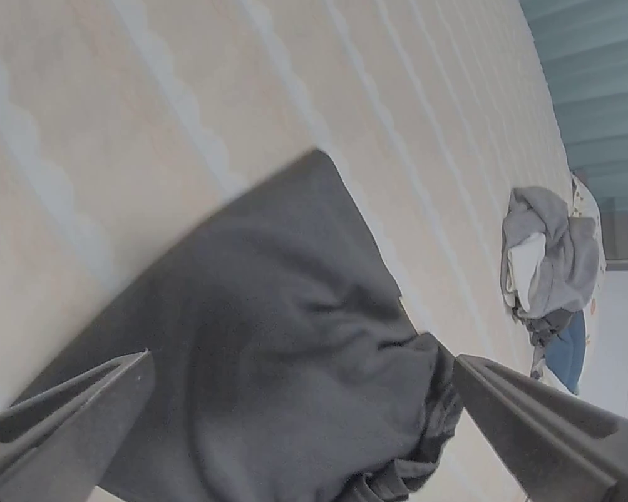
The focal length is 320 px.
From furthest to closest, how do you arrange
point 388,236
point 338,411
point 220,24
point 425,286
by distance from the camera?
point 425,286, point 388,236, point 338,411, point 220,24

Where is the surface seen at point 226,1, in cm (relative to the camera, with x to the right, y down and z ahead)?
(-5.3, -14.9, 15.7)

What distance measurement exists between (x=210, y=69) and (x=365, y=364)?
21.3 centimetres

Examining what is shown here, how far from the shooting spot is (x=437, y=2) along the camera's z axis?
1.117ft

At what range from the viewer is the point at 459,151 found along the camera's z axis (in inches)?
13.90

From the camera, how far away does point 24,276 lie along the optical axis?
107mm

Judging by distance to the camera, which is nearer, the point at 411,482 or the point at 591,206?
the point at 411,482

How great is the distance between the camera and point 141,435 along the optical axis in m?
0.132

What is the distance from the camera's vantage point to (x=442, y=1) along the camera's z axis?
34.9 centimetres

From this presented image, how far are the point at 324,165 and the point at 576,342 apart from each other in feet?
2.321

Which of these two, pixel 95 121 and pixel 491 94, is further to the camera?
pixel 491 94

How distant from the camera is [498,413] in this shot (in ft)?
0.227

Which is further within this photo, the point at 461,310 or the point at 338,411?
the point at 461,310

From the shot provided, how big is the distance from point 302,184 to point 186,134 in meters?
0.072

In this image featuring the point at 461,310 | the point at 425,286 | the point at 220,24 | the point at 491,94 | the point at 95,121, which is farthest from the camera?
the point at 491,94

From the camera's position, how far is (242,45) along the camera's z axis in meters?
0.168

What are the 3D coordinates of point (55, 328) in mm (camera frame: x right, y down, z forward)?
(-109, 37, 116)

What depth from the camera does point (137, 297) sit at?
132 mm

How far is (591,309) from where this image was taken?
79.2 centimetres

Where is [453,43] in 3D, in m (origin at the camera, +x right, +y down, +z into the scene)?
(0.191, -0.271, 0.361)

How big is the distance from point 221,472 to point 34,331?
11.9 cm

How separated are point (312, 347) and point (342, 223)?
3.16 inches

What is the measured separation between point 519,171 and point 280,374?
57.8 centimetres
